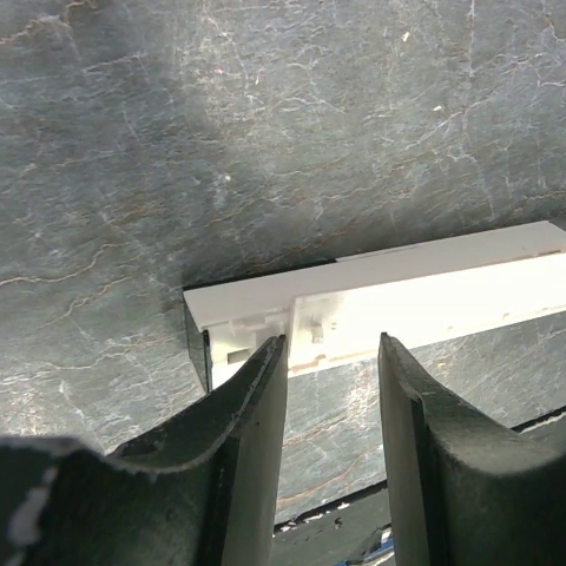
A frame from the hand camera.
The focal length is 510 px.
**Question:** Does the TCP fall short of the remote control at (420, 294) after 2 inches along its heading?
**Answer:** No

**Question:** L/R offset to the remote control at (420, 294) from the tips, in inches? No need to be exact.
**Answer:** Right: 1 inch

